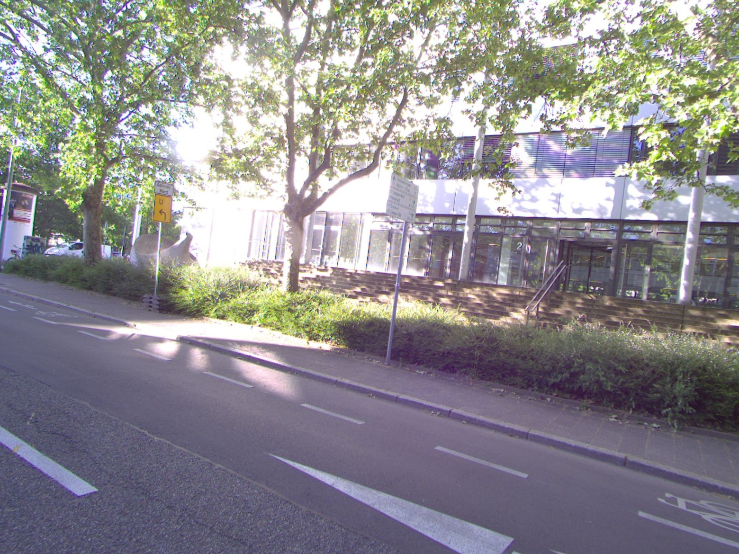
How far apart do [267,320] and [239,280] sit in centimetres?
242

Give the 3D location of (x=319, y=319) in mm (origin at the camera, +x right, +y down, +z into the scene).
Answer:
(-1115, 926, 10581)

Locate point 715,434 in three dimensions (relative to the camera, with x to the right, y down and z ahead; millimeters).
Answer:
(4857, 2128, 6300)

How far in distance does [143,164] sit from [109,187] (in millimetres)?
4098

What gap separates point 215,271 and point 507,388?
9.17m

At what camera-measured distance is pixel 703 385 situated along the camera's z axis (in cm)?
648

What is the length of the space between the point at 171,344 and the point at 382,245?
18.1 meters

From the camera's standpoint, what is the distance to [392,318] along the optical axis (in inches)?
362

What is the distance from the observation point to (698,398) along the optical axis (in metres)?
6.61

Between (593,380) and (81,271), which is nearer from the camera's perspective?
(593,380)

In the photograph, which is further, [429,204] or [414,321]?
[429,204]

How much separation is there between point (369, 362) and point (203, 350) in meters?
3.26

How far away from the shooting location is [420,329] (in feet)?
31.2

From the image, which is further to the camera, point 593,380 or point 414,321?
point 414,321

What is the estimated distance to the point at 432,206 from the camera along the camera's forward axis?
2360 centimetres

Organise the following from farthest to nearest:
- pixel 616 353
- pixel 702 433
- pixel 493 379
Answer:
pixel 493 379 → pixel 616 353 → pixel 702 433

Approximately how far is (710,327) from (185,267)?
1638 centimetres

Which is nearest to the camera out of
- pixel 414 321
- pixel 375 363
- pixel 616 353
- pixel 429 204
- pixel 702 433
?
pixel 702 433

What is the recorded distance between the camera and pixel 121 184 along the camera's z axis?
19.4 meters

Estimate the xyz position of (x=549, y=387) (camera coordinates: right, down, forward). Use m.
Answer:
(3.06, 1.81, 7.76)

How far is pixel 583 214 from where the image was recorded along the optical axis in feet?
64.1

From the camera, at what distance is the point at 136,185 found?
18.9 m

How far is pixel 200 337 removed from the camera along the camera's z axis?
10.1 meters
